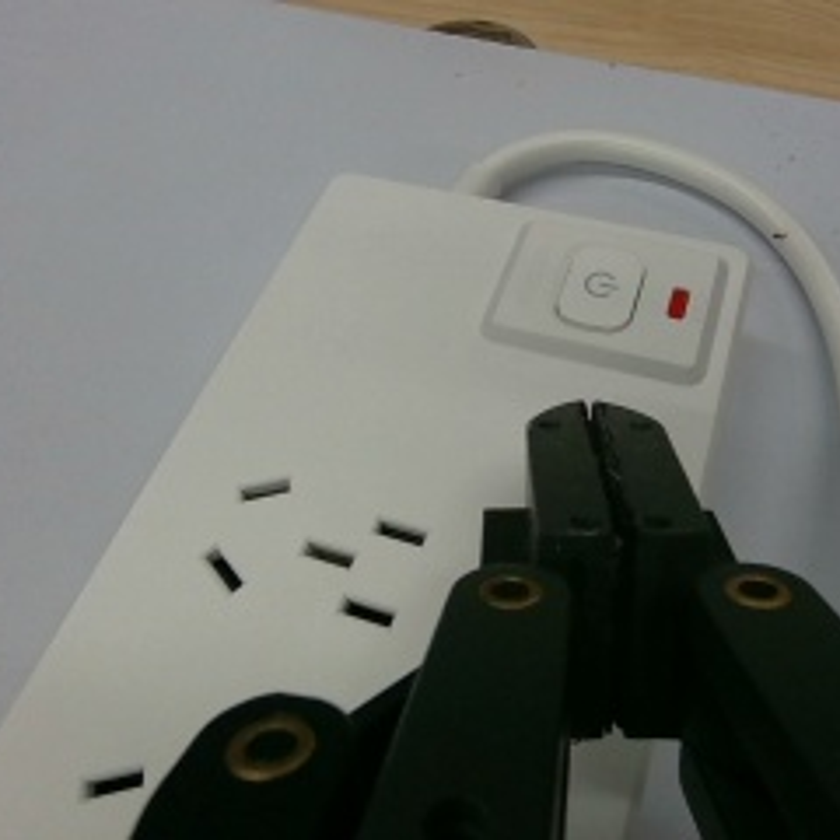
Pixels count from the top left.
Query: If you stretched a string from the power button @ (593, 306) straight to the small red indicator @ (680, 292), how long would it be?
Result: 1.6 centimetres
Query: In this image, is the power button narrower than 3 centimetres?
a: No
b: Yes
Result: b
Query: How far away from the viewer does the small red indicator sit?
a: 53.4 centimetres
b: 6.8 centimetres
c: 26.8 centimetres
d: 13.5 centimetres
Result: d
